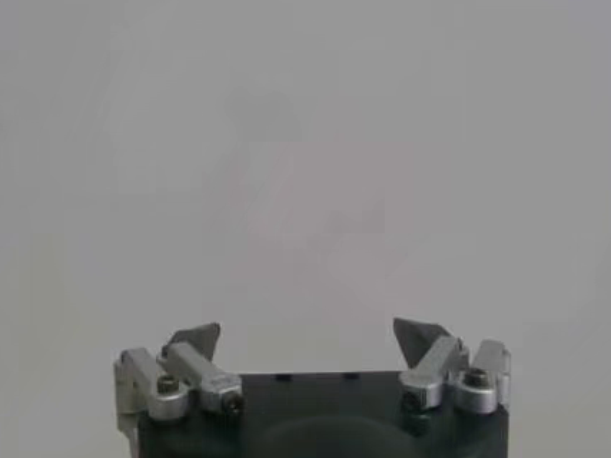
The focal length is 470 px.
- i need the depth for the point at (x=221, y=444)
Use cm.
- 13.5cm
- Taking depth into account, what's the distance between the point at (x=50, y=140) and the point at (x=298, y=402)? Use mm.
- 674mm
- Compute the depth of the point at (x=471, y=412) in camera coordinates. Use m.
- 0.151m
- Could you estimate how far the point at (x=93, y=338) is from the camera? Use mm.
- 511mm
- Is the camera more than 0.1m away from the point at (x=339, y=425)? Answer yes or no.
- Yes
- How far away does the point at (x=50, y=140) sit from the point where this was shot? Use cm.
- 68.2cm
